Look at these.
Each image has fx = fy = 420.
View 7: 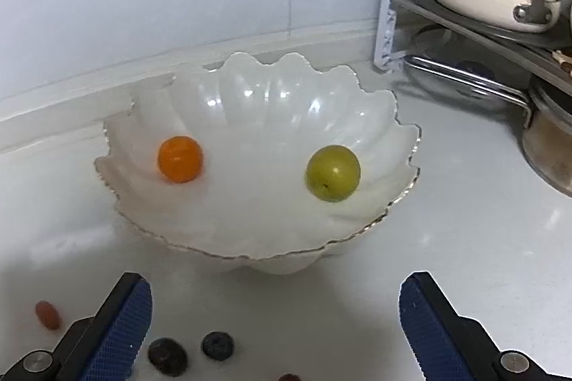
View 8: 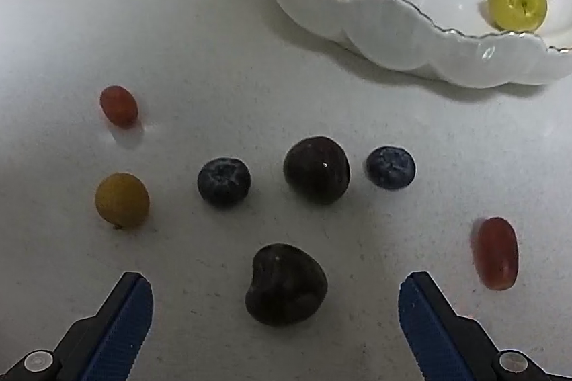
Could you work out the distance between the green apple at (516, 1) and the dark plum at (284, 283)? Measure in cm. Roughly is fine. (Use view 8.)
about 26 centimeters
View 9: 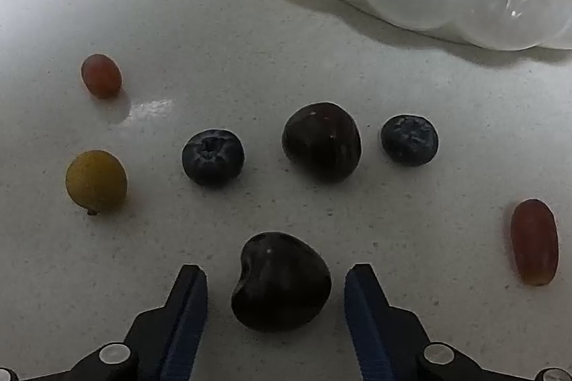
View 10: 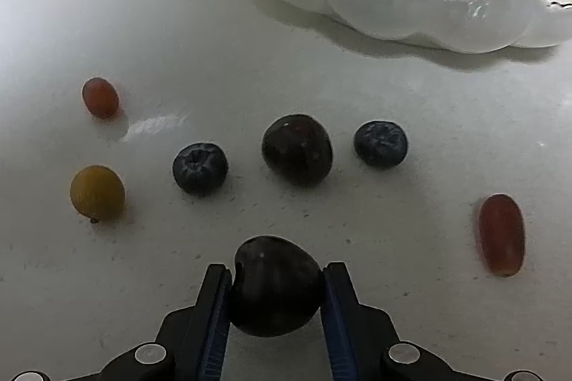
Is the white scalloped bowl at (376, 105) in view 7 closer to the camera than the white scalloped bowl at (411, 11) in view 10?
no
